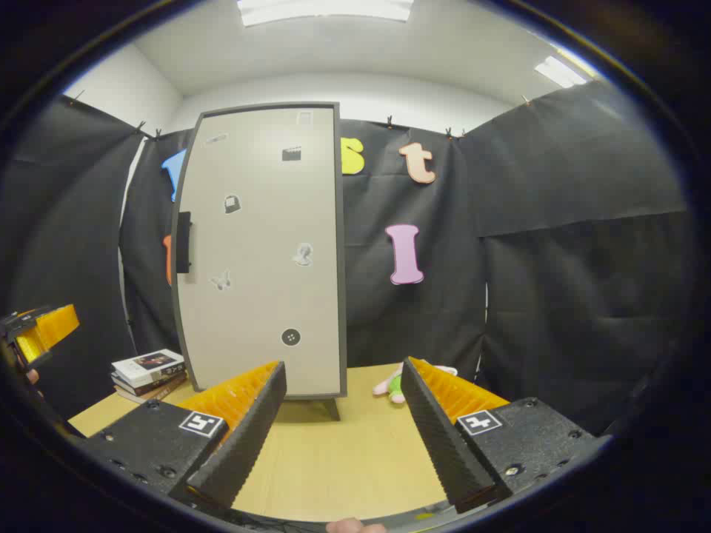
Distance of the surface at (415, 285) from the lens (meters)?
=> I'd say 1.062 m.
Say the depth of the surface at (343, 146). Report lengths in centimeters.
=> Maybe 105.5 cm.
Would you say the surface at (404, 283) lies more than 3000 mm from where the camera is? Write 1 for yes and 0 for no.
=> 0
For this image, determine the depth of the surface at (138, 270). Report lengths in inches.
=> Maybe 29.5 in.
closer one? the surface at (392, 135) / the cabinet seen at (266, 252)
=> That's the cabinet seen at (266, 252).
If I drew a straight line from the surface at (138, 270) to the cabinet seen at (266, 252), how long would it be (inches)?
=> It comes to 34.0 in.
